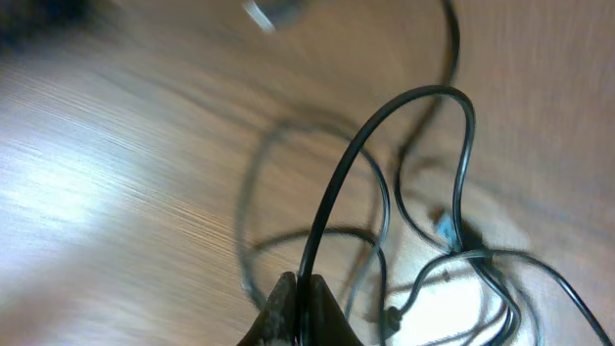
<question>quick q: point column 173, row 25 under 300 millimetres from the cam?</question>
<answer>Yes.</answer>
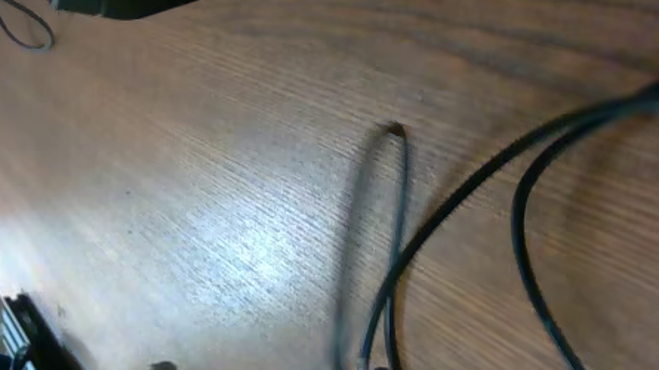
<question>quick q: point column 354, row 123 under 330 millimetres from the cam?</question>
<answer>Yes.</answer>
